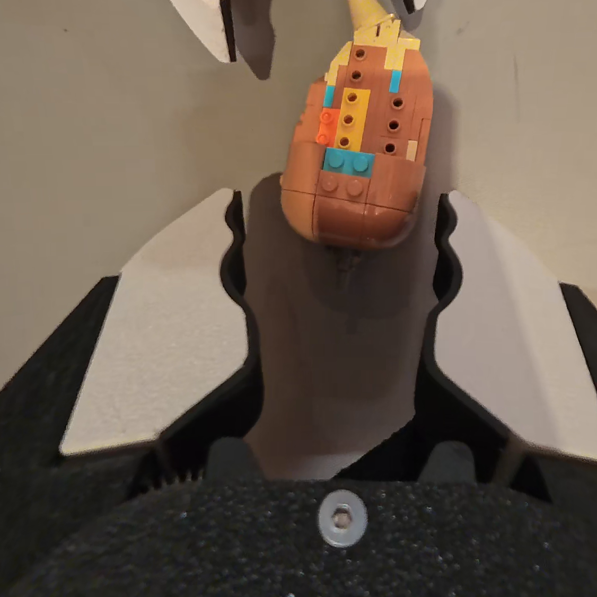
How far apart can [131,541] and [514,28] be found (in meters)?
0.192

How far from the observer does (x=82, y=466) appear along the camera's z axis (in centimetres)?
6.7

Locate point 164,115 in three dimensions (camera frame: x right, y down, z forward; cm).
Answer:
(-6.2, -8.7, 19.5)

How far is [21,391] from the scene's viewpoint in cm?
7.6

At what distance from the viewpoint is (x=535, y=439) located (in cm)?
6.4

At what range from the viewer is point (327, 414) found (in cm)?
19.6

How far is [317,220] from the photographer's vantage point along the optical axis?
0.443 ft

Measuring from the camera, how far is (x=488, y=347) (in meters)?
0.076

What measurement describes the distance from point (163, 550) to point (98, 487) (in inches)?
0.60

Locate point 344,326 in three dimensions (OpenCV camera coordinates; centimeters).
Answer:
(2.1, 1.0, 18.7)

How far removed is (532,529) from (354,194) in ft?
0.312

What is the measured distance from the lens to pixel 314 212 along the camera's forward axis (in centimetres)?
13.4

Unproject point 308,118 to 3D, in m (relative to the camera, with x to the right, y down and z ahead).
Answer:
(0.004, -0.066, 0.145)

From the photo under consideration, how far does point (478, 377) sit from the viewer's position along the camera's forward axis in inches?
2.84

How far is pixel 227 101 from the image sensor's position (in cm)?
18.5
